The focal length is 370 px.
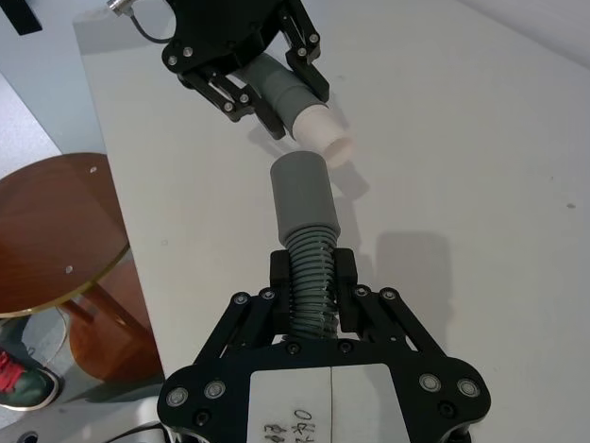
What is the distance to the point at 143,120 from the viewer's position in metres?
0.385

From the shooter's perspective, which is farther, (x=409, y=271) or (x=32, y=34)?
(x=32, y=34)

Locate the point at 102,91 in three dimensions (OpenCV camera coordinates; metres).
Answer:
(-0.222, -0.151, 0.427)

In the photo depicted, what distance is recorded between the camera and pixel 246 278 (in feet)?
0.870

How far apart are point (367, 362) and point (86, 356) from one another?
42.38 inches

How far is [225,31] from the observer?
19.7cm

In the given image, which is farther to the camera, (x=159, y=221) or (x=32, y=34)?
(x=32, y=34)

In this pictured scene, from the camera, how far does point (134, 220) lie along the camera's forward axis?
0.308 m

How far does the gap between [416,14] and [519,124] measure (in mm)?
209

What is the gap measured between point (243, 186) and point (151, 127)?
0.136 meters

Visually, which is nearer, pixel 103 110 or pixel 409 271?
pixel 409 271

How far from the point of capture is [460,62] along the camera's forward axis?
0.373 metres

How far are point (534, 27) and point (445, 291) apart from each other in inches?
12.89

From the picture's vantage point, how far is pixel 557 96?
0.325 metres

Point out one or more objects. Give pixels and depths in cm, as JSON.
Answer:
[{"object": "round brown side table", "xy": [51, 232], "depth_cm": 66.9}]

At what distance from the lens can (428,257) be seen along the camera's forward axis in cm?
26.2

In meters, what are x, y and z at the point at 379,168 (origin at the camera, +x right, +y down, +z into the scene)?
(0.072, -0.045, 0.315)

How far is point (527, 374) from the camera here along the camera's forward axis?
211 mm
